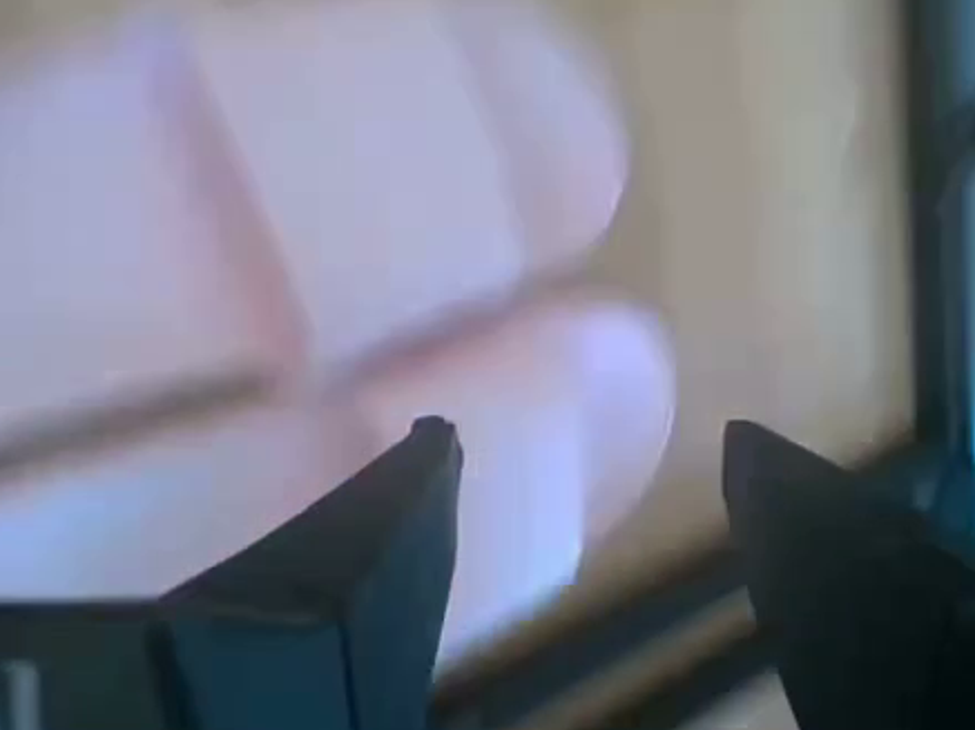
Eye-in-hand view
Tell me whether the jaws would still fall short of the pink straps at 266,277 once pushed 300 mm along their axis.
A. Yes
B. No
B. No
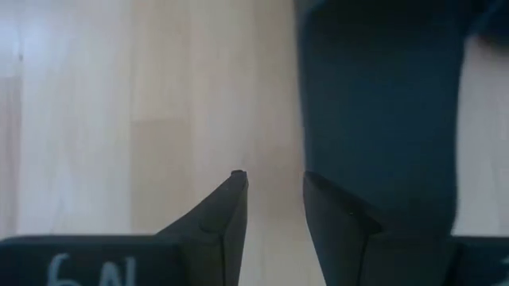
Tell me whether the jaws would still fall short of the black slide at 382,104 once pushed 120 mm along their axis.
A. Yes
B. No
B. No
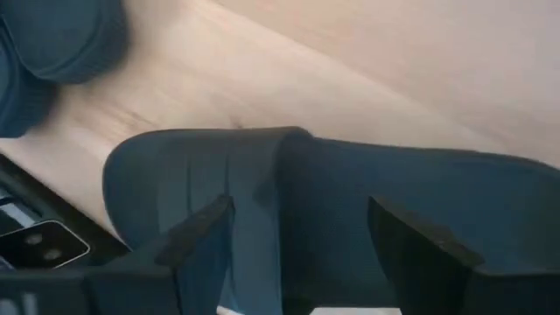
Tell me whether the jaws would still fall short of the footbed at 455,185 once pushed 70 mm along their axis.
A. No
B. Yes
A. No
